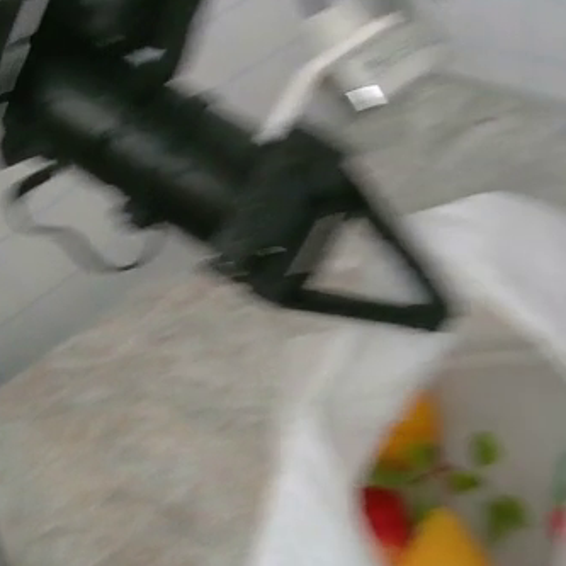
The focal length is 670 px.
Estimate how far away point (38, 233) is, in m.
0.74
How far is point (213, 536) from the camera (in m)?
0.50
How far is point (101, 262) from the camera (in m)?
0.80
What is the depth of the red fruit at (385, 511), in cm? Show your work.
Physical size ≈ 3.9 cm
Opposite edges: (381, 488), (393, 548)
Apparent size = √((393 − 381)² + (548 − 488)²) = 61 px
Distance = focal length × physical size ÷ apparent size = 670 × 3.9 ÷ 61 = 42.8 cm
